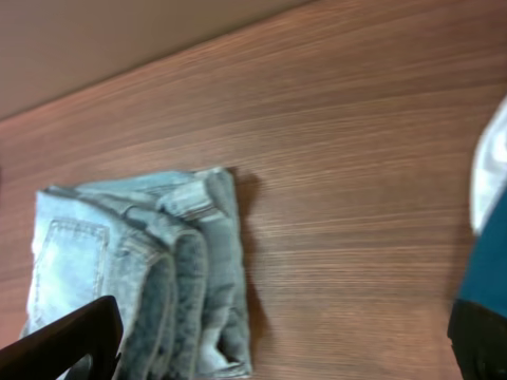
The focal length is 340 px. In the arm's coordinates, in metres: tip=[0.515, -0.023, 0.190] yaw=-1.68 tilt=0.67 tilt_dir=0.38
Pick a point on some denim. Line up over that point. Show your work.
Denim: at (137, 243)
Going straight down, the gripper lands at: (378, 266)
Gap right in the image: about -0.192 m
Gap up in the image: about 0.018 m
Image right, in the arm's axes = (cos(yaw), sin(yaw)) = (cos(-1.68), sin(-1.68)) = (-0.109, -0.994)
Image up, in the arm's axes = (-sin(yaw), cos(yaw)) = (0.994, -0.109)
Move = gap right * image right + gap up * image up = -0.192 * (-0.109, -0.994) + 0.018 * (0.994, -0.109) = (0.039, 0.189) m
New position = tip + move = (0.515, -0.023) + (0.039, 0.189) = (0.554, 0.166) m
Length of the move = sqrt(0.039^2 + 0.189^2) = 0.193 m
Lined up before moving (within 0.02 m)? 0.193 >= 0.02, so no
